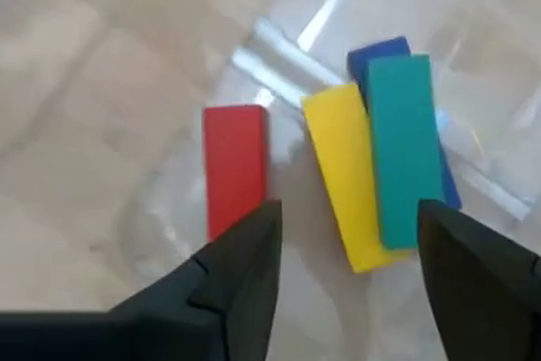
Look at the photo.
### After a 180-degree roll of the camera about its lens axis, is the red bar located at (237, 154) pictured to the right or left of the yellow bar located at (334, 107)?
right

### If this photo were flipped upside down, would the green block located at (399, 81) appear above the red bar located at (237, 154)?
no

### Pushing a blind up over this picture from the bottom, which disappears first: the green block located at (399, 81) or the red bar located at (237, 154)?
the red bar

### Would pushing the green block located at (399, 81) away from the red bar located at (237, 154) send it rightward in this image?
yes

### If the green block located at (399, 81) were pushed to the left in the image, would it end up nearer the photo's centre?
yes

